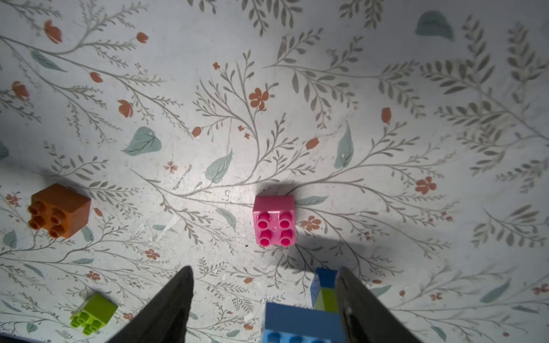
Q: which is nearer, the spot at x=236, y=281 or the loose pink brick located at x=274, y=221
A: the loose pink brick located at x=274, y=221
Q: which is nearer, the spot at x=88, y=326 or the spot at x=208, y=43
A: the spot at x=208, y=43
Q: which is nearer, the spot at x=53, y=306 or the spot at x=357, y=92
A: the spot at x=357, y=92
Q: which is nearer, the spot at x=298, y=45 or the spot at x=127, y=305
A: the spot at x=298, y=45
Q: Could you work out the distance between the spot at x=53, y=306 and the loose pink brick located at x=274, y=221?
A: 33.0 cm
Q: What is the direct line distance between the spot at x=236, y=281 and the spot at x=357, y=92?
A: 20.0 cm
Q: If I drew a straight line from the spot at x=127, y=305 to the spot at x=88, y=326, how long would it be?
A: 4.1 cm
